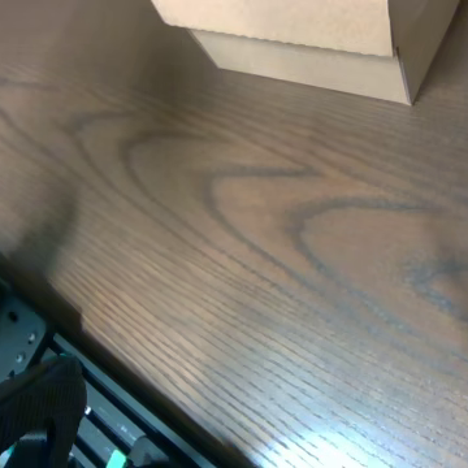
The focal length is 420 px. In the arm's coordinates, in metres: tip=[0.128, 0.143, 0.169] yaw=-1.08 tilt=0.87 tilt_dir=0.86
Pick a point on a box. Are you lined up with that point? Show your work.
Box: pixel (352, 46)
Going straight down, the gripper lands at: (402, 392)
Offset right in the picture ≈ 0.000 m
Offset up in the picture ≈ 0.196 m
Picture right, in the arm's axes = (cos(yaw), sin(yaw)) = (cos(-1.08), sin(-1.08)) = (0.471, -0.882)
Picture up, in the arm's axes = (-sin(yaw), cos(yaw)) = (0.882, 0.471)
Move = offset right · picture right + offset up · picture up = 0.000 · (0.471, -0.882) + 0.196 · (0.882, 0.471) = (0.173, 0.092) m
Target = tip + move = (0.128, 0.143) + (0.173, 0.092) = (0.301, 0.235) m
Length of the move = √(0.173² + 0.092²) = 0.196 m
Lined up (within 0.02 m)? 0.196 ≥ 0.02, so no
